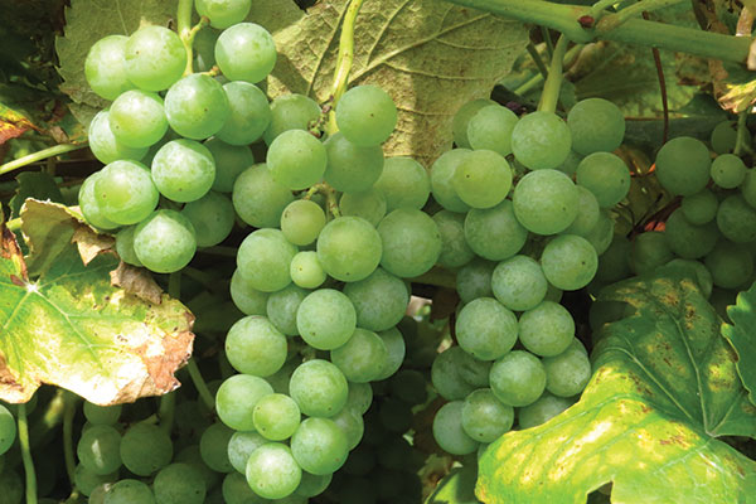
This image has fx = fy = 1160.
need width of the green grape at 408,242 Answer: Just about 1.7 cm.
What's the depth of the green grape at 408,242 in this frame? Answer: Looks like 28.7 cm.
